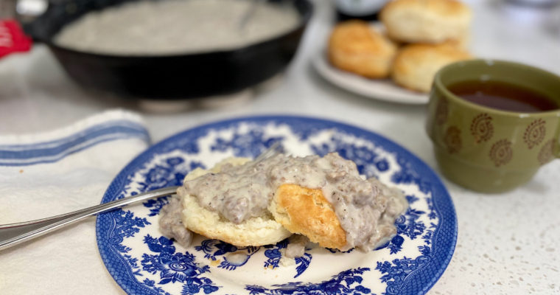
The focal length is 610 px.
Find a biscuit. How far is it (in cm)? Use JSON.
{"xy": [227, 227], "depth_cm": 38.4}
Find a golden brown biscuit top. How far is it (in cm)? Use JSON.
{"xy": [358, 38], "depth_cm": 61.7}
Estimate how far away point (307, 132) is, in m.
0.515
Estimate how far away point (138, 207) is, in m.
0.417
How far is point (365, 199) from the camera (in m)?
0.386
